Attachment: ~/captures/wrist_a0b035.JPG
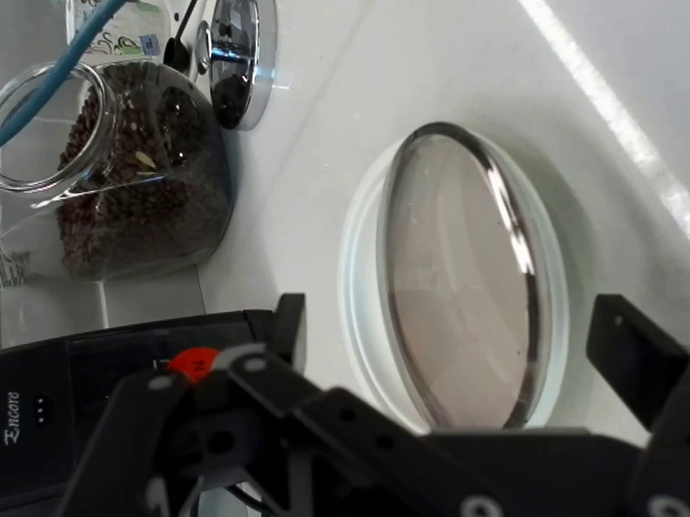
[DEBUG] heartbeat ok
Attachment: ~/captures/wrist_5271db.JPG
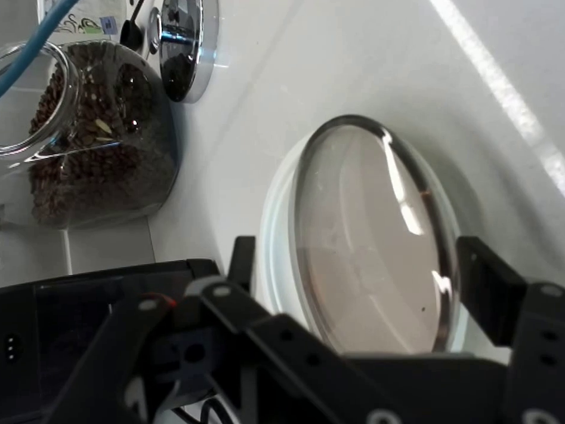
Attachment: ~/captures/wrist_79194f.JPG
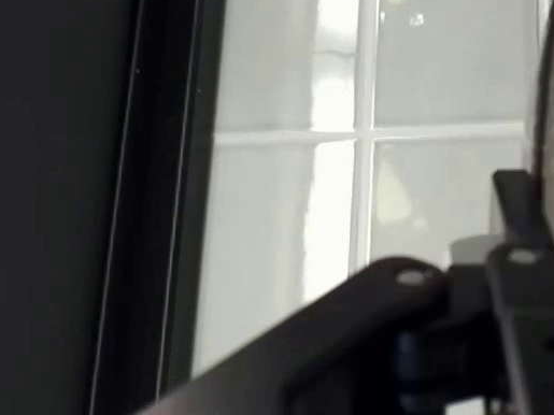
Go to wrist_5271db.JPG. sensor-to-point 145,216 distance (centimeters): 60.8
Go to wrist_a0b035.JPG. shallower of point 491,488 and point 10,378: point 491,488
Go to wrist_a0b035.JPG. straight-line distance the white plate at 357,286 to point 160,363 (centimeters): 15.4
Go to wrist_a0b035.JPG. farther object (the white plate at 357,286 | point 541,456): white plate at 357,286
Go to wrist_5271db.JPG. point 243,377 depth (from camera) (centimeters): 9.9
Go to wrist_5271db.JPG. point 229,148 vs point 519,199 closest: point 519,199
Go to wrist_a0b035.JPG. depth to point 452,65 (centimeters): 24.0
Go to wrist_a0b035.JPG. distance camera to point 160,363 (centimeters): 35.1
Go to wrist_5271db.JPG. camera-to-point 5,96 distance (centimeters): 63.3
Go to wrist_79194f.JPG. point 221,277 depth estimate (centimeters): 47.5
